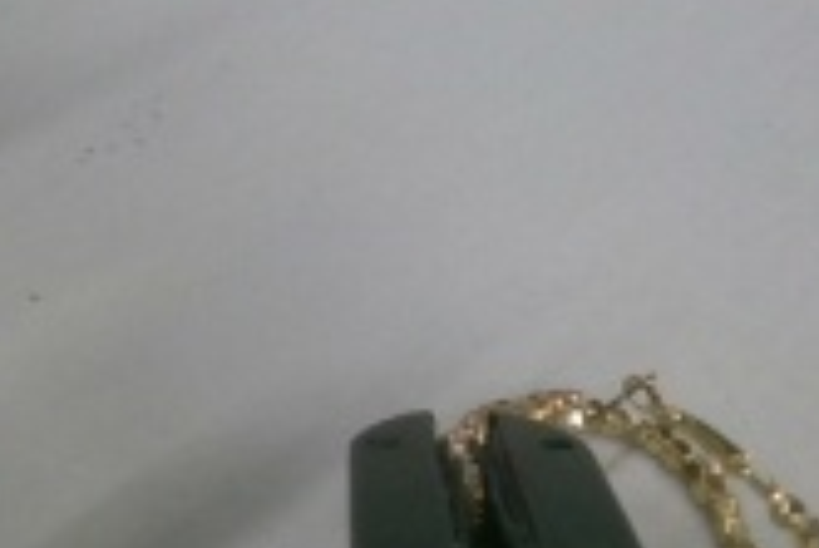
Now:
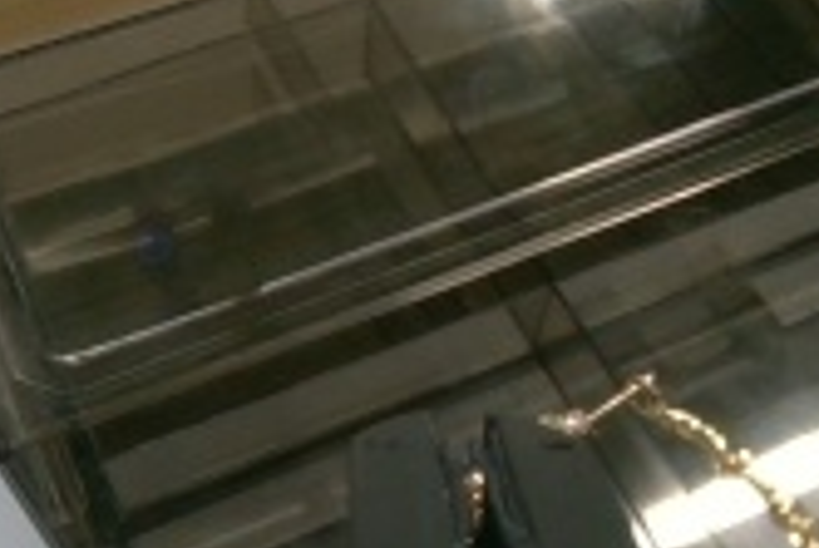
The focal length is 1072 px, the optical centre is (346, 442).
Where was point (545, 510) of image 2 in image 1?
on the gripper
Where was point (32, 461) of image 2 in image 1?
out of view
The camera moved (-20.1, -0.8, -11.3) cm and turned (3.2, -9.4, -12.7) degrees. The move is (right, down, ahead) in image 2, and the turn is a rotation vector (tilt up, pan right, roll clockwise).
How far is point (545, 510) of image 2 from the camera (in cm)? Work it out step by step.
Same point in image 1: it moves with the camera, so can't triangulate
Depth by eye ~ 9.0 cm
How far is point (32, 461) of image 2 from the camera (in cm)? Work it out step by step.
Same point in image 1: out of view, so can't triangulate
Depth by eye ~ 13.4 cm
